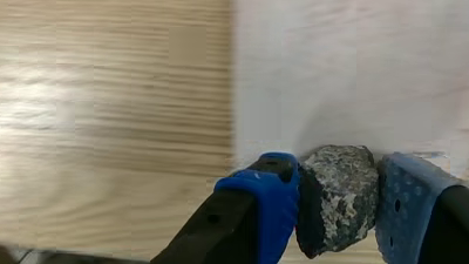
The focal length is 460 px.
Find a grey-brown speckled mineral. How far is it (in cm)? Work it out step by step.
Pixel: (337, 175)
Endpoints: (301, 200), (377, 204)
Span in pixels = sqrt((377 - 301)^2 + (204 - 200)^2) = 76 px
Physical span ≈ 2.5 cm
Depth = focal length * physical span / span in pixels = 460 * 2.5 / 76 = 15.1 cm
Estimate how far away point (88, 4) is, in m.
0.115
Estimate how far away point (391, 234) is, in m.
0.147
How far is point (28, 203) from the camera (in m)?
0.148
